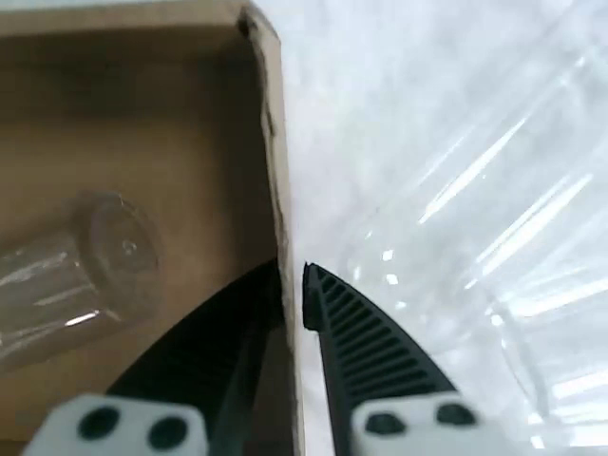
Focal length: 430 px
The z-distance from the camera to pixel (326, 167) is 145mm.
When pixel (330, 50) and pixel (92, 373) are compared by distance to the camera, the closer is pixel (330, 50).
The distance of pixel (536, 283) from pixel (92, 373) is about 168mm.
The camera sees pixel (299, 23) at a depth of 134mm.
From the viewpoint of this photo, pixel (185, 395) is 85mm away.
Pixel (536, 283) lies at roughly 151mm from the camera.
